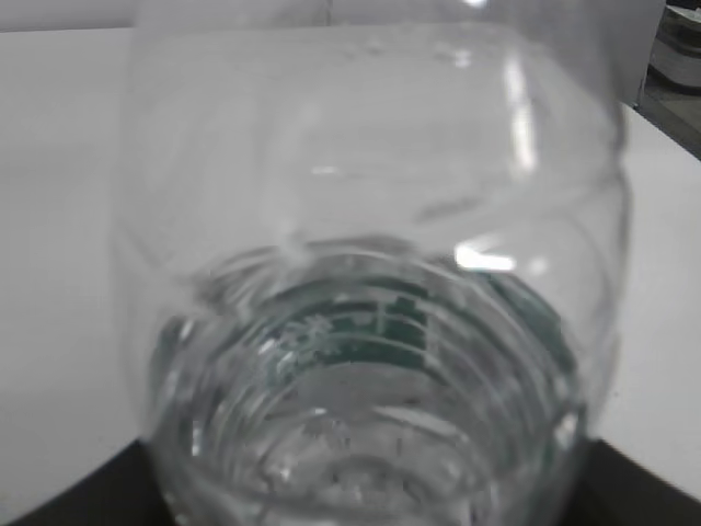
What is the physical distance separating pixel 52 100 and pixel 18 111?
24 mm

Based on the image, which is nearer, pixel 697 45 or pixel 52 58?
pixel 52 58

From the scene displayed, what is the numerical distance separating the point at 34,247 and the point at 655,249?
278 mm

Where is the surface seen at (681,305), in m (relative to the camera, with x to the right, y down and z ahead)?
(0.129, 0.023, 0.212)

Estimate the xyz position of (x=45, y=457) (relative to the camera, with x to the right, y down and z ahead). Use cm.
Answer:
(-9.1, 6.4, 16.3)

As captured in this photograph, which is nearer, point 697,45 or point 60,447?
point 60,447

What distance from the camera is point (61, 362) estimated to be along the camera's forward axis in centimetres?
19.3

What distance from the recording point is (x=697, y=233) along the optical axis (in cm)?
24.9

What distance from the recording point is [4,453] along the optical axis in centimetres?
16.4

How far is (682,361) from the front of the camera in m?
0.190

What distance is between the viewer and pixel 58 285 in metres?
0.226

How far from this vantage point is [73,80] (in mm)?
413

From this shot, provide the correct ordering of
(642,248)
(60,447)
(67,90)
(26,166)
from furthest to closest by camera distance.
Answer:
1. (67,90)
2. (26,166)
3. (642,248)
4. (60,447)

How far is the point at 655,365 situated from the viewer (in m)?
0.188

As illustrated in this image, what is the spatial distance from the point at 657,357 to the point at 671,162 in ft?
0.511

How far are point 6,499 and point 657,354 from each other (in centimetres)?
21.2

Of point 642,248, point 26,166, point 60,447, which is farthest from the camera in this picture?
point 26,166

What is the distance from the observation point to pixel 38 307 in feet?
0.707

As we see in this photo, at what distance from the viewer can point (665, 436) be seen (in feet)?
0.545

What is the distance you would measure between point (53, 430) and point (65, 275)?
0.080m

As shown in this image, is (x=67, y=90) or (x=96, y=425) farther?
(x=67, y=90)

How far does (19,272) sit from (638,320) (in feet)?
0.828

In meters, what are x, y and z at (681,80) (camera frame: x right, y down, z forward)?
(0.941, -0.467, 1.544)
